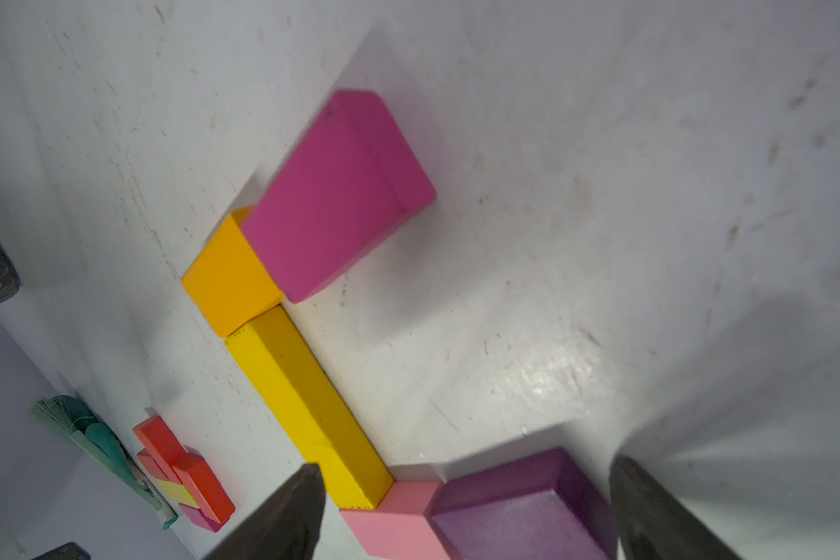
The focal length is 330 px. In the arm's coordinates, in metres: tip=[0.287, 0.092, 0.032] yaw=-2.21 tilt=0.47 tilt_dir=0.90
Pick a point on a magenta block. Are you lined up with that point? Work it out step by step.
Magenta block: pixel (350, 186)
Spot straight below the gripper: (495, 426)
Offset right in the picture ~ -0.033 m
Offset up in the picture ~ 0.073 m
Picture right, in the arm's axes = (cos(yaw), sin(yaw)) = (cos(-2.21), sin(-2.21)) = (-0.597, -0.803)
Picture up, in the arm's axes = (-sin(yaw), cos(yaw)) = (0.803, -0.597)
Move = offset right * picture right + offset up * picture up = -0.033 * (-0.597, -0.803) + 0.073 * (0.803, -0.597) = (0.078, -0.017) m
New position = tip + move = (0.287, 0.092) + (0.078, -0.017) = (0.365, 0.075) m
Length of the move = sqrt(0.078**2 + (-0.017)**2) = 0.080 m
Lined up (within 0.02 m)? 0.080 >= 0.02, so no
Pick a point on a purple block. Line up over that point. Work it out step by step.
Purple block: pixel (521, 515)
Spot straight below the gripper: (495, 426)
Offset right in the picture ~ 0.015 m
Offset up in the picture ~ -0.016 m
Picture right, in the arm's axes = (cos(yaw), sin(yaw)) = (cos(-2.21), sin(-2.21)) = (-0.597, -0.803)
Picture up, in the arm's axes = (-sin(yaw), cos(yaw)) = (0.803, -0.597)
Move = offset right * picture right + offset up * picture up = 0.015 * (-0.597, -0.803) + (-0.016) * (0.803, -0.597) = (-0.022, -0.002) m
New position = tip + move = (0.287, 0.092) + (-0.022, -0.002) = (0.265, 0.090) m
Length of the move = sqrt((-0.022)**2 + (-0.002)**2) = 0.022 m
Lined up before the move (within 0.02 m)? 0.022 >= 0.02, so no
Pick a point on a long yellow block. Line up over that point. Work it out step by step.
Long yellow block: pixel (268, 347)
Spot straight below the gripper: (495, 426)
Offset right in the picture ~ -0.089 m
Offset up in the picture ~ 0.011 m
Picture right, in the arm's axes = (cos(yaw), sin(yaw)) = (cos(-2.21), sin(-2.21)) = (-0.597, -0.803)
Picture up, in the arm's axes = (-sin(yaw), cos(yaw)) = (0.803, -0.597)
Move = offset right * picture right + offset up * picture up = -0.089 * (-0.597, -0.803) + 0.011 * (0.803, -0.597) = (0.062, 0.065) m
New position = tip + move = (0.287, 0.092) + (0.062, 0.065) = (0.349, 0.157) m
Length of the move = sqrt(0.062**2 + 0.065**2) = 0.090 m
Lined up before the move (within 0.02 m)? 0.090 >= 0.02, so no
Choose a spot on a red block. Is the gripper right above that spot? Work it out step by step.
Red block: pixel (192, 468)
Spot straight below the gripper: (495, 426)
Offset right in the picture ~ -0.264 m
Offset up in the picture ~ -0.164 m
Picture right, in the arm's axes = (cos(yaw), sin(yaw)) = (cos(-2.21), sin(-2.21)) = (-0.597, -0.803)
Picture up, in the arm's axes = (-sin(yaw), cos(yaw)) = (0.803, -0.597)
Move = offset right * picture right + offset up * picture up = -0.264 * (-0.597, -0.803) + (-0.164) * (0.803, -0.597) = (0.026, 0.310) m
New position = tip + move = (0.287, 0.092) + (0.026, 0.310) = (0.313, 0.402) m
Length of the move = sqrt(0.026**2 + 0.310**2) = 0.311 m
Lined up (within 0.02 m)? 0.311 >= 0.02, so no
